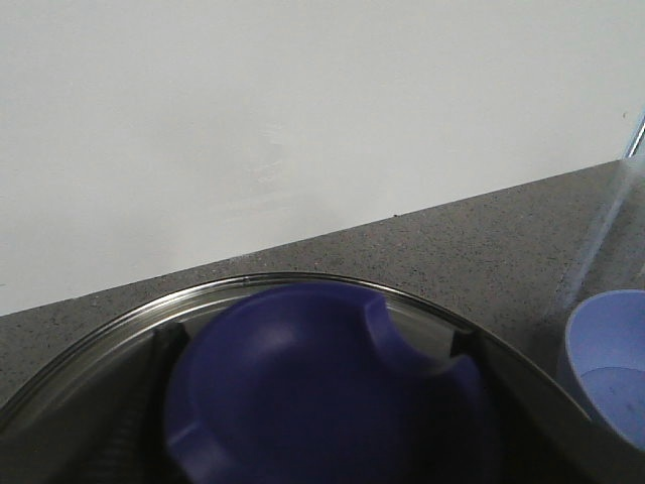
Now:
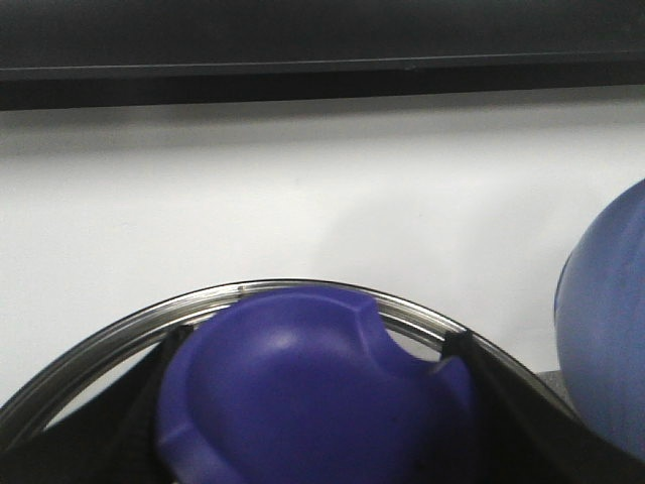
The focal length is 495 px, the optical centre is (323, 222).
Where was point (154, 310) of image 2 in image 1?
moved
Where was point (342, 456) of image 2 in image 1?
moved
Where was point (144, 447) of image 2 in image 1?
on the gripper
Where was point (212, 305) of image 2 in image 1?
moved
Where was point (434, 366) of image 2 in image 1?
on the gripper
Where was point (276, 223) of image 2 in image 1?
out of view
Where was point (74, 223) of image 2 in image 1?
out of view
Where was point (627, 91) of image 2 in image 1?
out of view
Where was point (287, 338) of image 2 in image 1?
moved
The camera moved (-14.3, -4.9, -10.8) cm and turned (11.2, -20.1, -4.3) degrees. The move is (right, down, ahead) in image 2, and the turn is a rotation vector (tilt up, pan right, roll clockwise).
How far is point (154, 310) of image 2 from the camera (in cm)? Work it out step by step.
In image 1: it moved, so can't triangulate
Depth by eye ≈ 16.3 cm
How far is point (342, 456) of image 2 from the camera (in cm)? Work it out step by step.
In image 1: it moved, so can't triangulate
Depth by eye ≈ 9.9 cm
